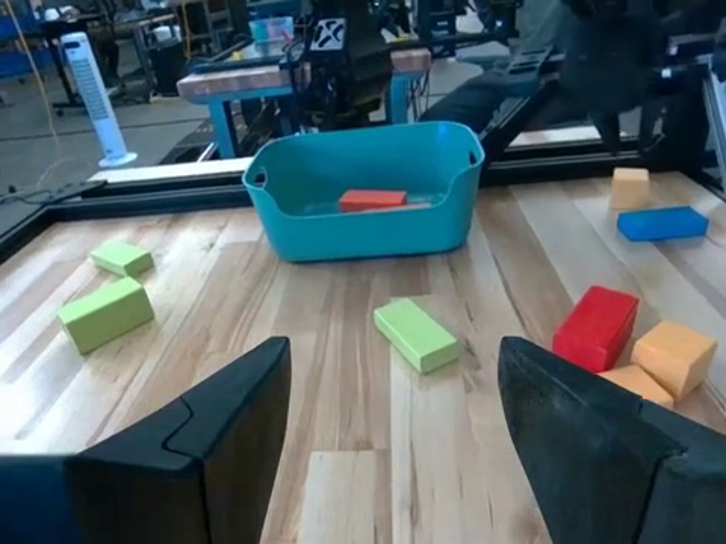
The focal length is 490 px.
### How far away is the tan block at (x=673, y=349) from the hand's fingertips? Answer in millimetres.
About 221 millimeters.

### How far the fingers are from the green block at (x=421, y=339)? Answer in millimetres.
209 millimeters in a straight line.

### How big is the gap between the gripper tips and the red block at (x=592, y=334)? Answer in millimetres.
I'd put it at 208 millimeters.

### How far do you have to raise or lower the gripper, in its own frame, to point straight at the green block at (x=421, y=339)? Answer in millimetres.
Go 90 millimeters down.

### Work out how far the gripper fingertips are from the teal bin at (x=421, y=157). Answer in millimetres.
421 millimeters in a straight line.

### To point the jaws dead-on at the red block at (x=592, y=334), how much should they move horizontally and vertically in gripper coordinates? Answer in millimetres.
It's 123 millimeters right and 70 millimeters down in the gripper's frame.

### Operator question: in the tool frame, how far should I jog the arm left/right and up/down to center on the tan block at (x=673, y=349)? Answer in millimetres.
The in-plane displacement from the gripper axis to the tan block at (x=673, y=349) amounts to 160 millimeters right and 71 millimeters down.

